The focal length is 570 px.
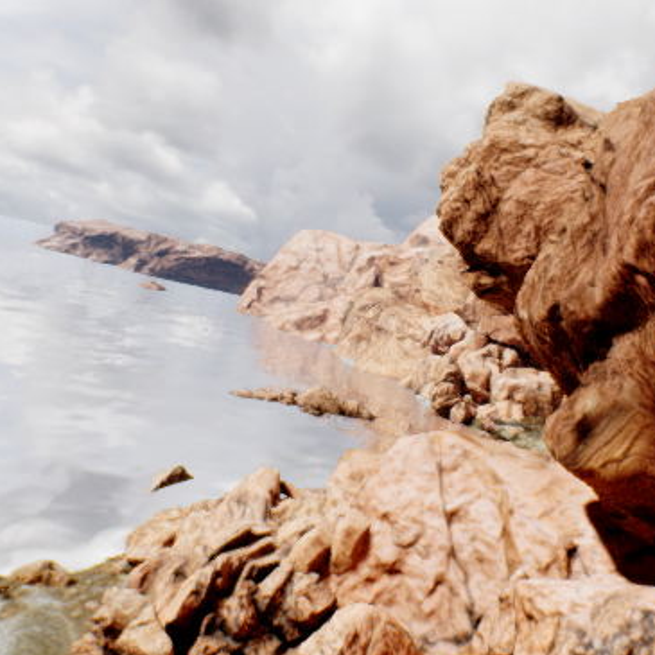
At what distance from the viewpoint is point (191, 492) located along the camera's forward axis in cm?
4027

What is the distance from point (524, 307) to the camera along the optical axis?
21537 mm

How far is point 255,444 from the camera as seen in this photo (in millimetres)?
52757

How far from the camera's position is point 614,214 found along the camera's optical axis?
1425cm

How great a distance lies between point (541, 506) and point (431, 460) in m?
4.74

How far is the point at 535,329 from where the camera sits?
785 inches

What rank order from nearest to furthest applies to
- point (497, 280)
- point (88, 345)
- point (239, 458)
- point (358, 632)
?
point (358, 632) < point (239, 458) < point (497, 280) < point (88, 345)

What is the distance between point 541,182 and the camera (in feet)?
153

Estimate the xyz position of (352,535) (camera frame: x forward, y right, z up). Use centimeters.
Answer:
(2378, 113, -816)

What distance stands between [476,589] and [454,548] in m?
1.54

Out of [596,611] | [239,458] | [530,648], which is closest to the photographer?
[596,611]

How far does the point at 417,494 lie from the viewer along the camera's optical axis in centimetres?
2348

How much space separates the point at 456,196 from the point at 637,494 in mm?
43115

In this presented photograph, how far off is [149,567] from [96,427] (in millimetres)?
24168

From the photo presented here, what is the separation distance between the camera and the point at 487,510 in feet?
72.0

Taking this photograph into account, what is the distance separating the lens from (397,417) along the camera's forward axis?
247 ft

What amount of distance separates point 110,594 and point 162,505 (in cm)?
1622

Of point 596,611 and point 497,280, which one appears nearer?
point 596,611

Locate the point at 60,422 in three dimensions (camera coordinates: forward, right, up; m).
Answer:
(47.79, -20.80, -7.19)

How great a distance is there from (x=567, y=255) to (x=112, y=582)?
24142mm

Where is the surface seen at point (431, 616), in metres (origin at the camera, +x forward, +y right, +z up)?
(22.37, 4.01, -10.65)

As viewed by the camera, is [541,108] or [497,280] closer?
[497,280]

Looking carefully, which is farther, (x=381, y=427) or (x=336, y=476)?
(x=381, y=427)
